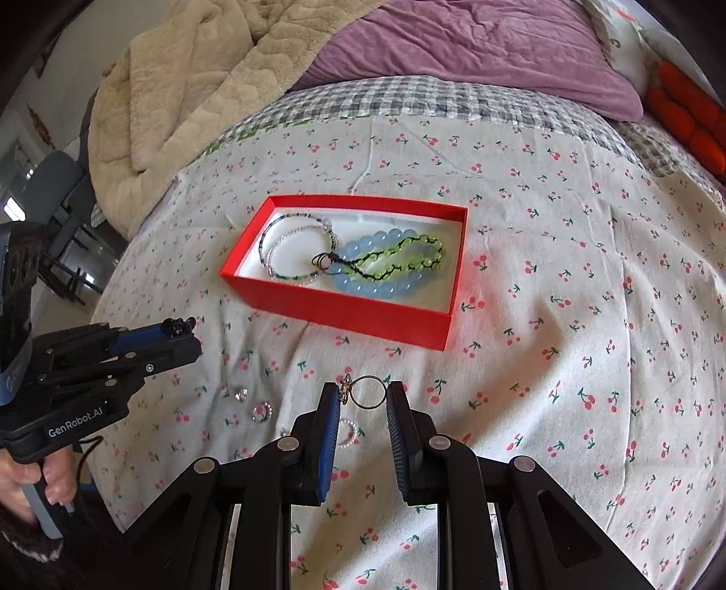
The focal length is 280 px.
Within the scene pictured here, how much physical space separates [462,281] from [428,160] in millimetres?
175

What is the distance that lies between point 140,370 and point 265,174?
13.02 inches

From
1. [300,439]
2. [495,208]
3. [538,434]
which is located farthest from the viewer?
[495,208]

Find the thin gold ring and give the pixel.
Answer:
[369, 392]

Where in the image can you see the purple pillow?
(477, 41)

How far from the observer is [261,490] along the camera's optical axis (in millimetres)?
58

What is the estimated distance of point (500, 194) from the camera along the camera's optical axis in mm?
231

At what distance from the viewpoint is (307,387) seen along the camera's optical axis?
204mm

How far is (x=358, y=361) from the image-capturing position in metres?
0.204

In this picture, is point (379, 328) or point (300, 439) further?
point (379, 328)

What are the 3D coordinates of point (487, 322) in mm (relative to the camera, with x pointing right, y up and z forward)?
(92, -3, 197)

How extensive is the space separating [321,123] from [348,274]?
0.913 ft

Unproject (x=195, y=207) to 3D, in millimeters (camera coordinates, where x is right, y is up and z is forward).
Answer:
(-258, 172, 348)

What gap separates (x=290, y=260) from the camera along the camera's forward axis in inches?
8.66

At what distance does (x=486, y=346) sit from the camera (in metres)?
0.190

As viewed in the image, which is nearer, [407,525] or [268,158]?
[407,525]

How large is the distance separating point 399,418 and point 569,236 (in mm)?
249

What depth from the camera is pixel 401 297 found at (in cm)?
18.3

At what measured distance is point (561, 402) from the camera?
0.155 metres
